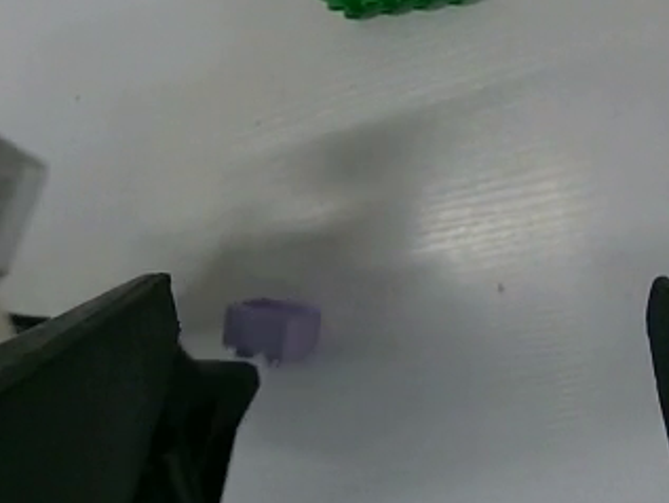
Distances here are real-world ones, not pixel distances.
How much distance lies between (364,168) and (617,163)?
0.372ft

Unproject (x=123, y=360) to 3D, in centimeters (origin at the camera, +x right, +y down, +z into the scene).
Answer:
(-3.2, 1.6, 13.3)

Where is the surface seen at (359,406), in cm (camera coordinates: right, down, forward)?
(1.2, 7.0, 38.4)

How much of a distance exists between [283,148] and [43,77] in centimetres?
15.2

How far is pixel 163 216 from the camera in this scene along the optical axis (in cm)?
42.7

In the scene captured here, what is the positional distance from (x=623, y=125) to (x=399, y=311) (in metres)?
0.127

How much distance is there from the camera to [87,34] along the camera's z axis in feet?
1.457

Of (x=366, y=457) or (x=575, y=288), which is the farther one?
(x=366, y=457)

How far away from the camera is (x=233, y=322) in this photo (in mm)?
379

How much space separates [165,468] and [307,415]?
10.6cm

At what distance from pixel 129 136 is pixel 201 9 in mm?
75

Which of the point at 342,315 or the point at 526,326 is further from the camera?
the point at 342,315

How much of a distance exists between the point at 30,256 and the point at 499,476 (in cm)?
27.3

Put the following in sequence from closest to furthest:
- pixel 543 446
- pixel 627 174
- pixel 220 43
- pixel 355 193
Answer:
1. pixel 627 174
2. pixel 543 446
3. pixel 355 193
4. pixel 220 43

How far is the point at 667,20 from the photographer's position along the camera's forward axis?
0.315 meters

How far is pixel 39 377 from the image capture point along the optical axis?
107 mm

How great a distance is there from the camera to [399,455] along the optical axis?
14.82 inches

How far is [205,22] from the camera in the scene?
412 millimetres

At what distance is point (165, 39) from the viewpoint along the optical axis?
42.2cm

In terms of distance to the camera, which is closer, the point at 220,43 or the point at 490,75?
the point at 490,75

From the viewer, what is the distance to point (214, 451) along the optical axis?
33.0 cm

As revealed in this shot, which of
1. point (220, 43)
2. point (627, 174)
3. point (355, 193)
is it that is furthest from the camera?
point (220, 43)

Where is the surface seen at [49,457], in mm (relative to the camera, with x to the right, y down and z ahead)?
(-35, 26, 111)
